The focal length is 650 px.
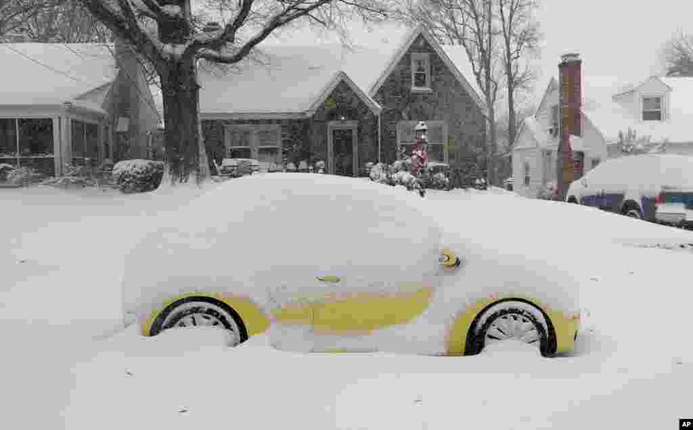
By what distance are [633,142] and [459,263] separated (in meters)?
26.0

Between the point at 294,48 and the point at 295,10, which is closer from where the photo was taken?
the point at 295,10

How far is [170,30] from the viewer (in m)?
17.5

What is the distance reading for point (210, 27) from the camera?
73.8 feet

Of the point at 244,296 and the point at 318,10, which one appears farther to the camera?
the point at 318,10

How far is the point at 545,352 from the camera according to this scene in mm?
5402

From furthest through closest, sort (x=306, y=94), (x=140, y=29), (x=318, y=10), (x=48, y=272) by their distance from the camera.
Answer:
(x=306, y=94) > (x=318, y=10) > (x=140, y=29) > (x=48, y=272)

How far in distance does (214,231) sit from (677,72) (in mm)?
57381

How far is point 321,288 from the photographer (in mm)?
5285

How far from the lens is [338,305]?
17.3ft

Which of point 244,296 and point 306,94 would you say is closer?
point 244,296

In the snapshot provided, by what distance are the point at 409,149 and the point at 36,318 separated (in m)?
20.3

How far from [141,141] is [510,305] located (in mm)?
24799

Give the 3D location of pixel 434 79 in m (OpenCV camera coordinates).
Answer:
(3.53, -5.46, 26.16)

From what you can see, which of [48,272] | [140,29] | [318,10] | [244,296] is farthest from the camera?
[318,10]

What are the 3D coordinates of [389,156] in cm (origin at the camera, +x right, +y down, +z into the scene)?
(171, -233, 2581)

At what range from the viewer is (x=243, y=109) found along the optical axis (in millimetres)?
24656

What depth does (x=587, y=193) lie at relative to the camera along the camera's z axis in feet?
55.3

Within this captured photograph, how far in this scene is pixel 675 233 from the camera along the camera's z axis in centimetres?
1202

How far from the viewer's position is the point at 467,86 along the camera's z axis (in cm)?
2600

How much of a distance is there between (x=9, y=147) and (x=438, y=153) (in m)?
15.8

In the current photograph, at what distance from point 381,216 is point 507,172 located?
163 ft

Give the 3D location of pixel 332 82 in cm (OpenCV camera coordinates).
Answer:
(-51, -489, 2402)
